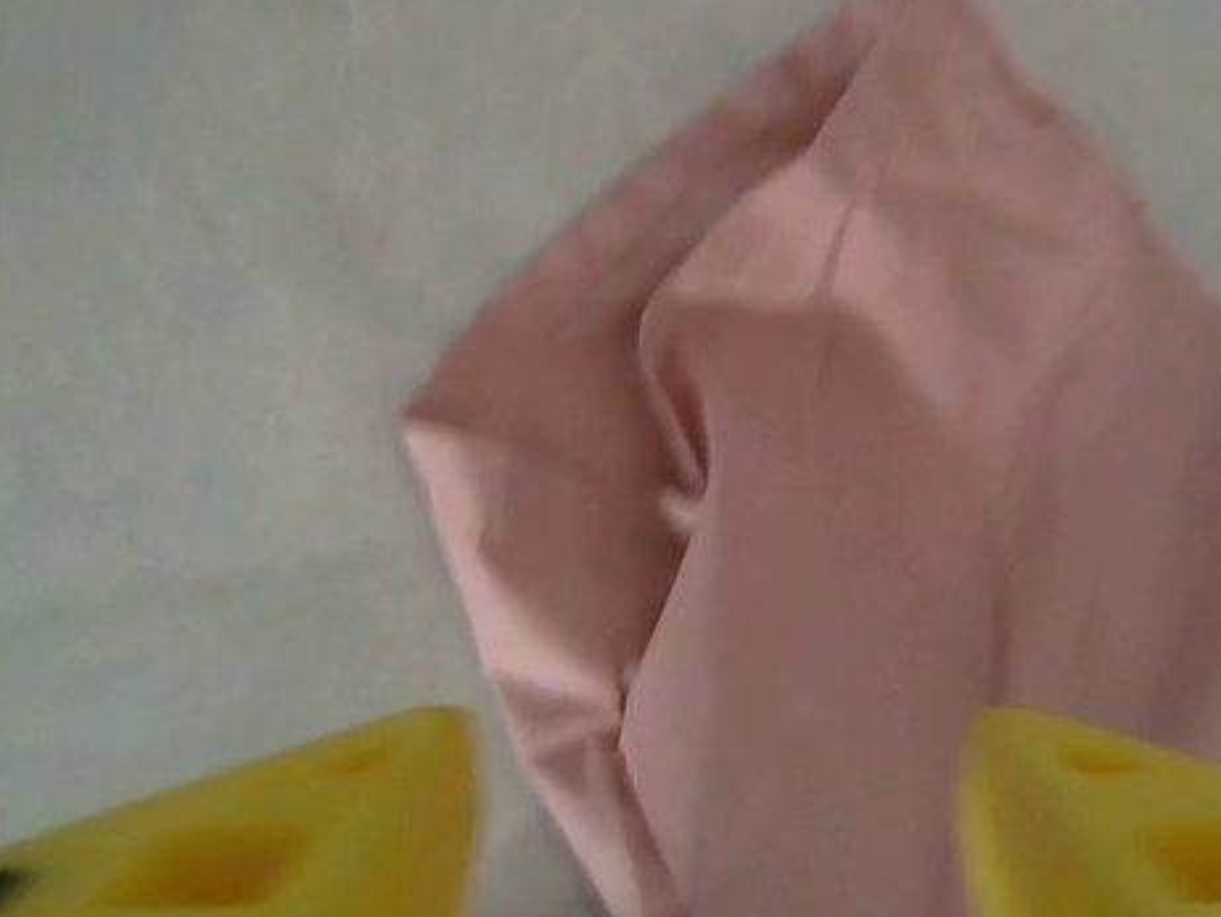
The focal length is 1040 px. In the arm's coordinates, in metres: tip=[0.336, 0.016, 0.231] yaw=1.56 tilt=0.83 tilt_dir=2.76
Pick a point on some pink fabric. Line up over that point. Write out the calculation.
Pink fabric: at (942, 474)
Spot straight below the gripper: (432, 718)
Gap right in the image ≈ 0.161 m
Gap up in the image ≈ 0.077 m
Image right, in the arm's axes = (cos(yaw), sin(yaw)) = (cos(1.56), sin(1.56)) = (0.011, 1.000)
Image up, in the arm's axes = (-sin(yaw), cos(yaw)) = (-1.000, 0.011)
Move = gap right × image right + gap up × image up = 0.161 × (0.011, 1.000) + 0.077 × (-1.000, 0.011) = (-0.075, 0.162) m
New position = tip + move = (0.336, 0.016) + (-0.075, 0.162) = (0.261, 0.178) m
Distance to move = √((-0.075)² + 0.162²) = 0.179 m
Lined up already (within 0.02 m)? 0.179 ≥ 0.02, so no
